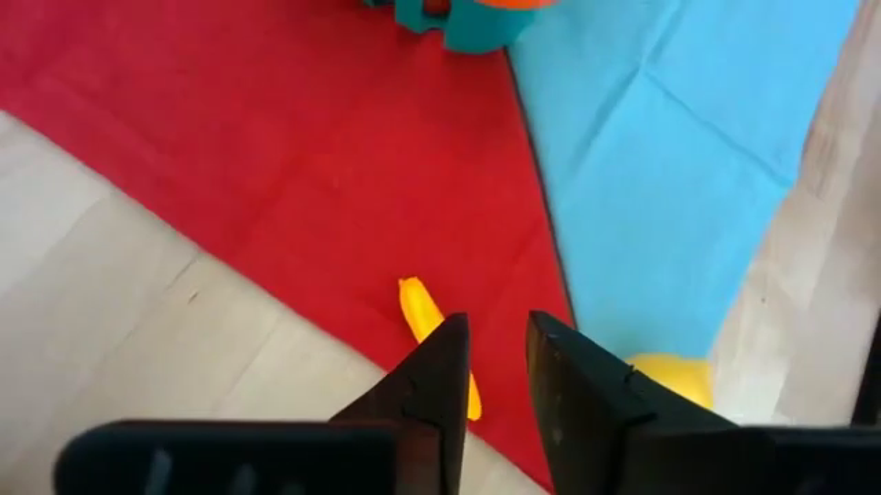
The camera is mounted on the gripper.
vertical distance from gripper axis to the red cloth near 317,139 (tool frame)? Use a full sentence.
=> Aligning the fingers with the red cloth, as seen in the wrist camera, takes a vertical move of 1.3 inches up.
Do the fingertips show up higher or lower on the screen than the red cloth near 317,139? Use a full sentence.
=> The fingertips are lower in the image.
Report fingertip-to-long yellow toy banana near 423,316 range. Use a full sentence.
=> The long yellow toy banana near 423,316 sits 3.4 inches from the gripper's fingertips.
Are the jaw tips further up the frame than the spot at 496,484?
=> Yes.
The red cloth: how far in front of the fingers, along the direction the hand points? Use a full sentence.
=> The forward distance from the fingertips along the gripper's pointing direction to the red cloth is 4.7 inches.
